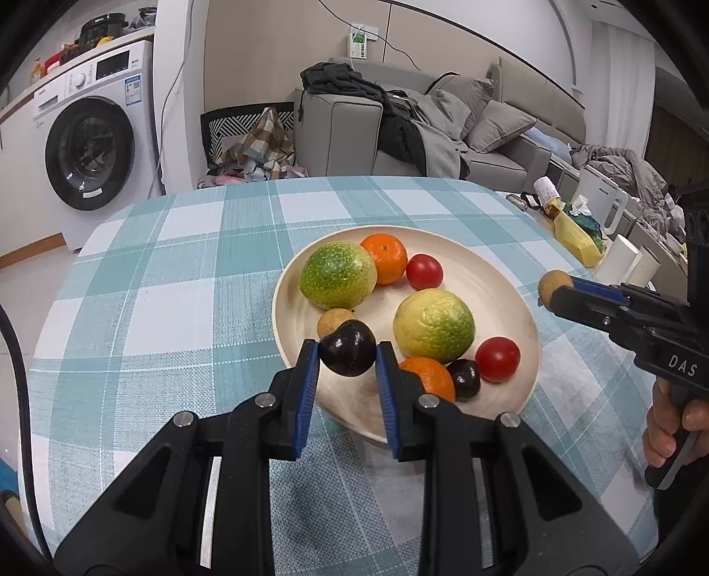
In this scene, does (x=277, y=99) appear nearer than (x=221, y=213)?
No

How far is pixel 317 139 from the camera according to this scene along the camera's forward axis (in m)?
0.937

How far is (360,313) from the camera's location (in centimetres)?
19.9

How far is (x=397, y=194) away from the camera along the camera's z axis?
379mm

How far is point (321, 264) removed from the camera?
17.3 centimetres

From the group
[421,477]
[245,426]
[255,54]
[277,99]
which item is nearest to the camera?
[245,426]

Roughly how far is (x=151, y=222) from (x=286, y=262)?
199 mm

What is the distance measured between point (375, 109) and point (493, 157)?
0.789 m

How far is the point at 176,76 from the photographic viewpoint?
0.625 metres

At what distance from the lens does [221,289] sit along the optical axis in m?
0.208

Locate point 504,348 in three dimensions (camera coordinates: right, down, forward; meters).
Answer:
(0.102, 0.046, 0.151)

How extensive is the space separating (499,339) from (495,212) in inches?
12.01

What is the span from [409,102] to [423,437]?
125.2cm

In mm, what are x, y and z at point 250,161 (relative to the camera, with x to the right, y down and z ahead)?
(-504, -602, 1268)

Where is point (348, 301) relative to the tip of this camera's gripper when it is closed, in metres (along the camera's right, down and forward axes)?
(0.001, -0.019, 0.045)

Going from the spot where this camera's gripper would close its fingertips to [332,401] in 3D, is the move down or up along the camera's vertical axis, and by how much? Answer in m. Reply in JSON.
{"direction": "down", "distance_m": 0.036}

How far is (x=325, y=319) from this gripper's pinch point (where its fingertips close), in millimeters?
38

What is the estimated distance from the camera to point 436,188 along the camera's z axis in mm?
421

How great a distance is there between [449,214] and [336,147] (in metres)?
0.630

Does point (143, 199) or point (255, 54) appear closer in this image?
point (143, 199)

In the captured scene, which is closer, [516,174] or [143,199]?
[143,199]

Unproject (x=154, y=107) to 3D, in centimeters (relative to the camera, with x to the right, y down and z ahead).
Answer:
(-70.6, -62.8, 66.5)

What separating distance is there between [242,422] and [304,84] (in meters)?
1.181

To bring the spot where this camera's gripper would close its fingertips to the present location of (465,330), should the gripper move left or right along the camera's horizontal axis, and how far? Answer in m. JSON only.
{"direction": "right", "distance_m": 0.068}

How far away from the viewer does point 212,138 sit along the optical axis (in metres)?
1.218

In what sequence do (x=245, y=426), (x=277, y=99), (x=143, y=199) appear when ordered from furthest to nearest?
(x=277, y=99) > (x=143, y=199) > (x=245, y=426)

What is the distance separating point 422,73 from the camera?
1.265m
